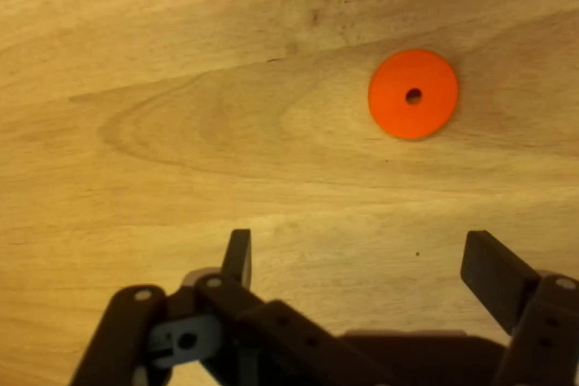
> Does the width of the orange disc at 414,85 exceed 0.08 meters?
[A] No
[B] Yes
[A]
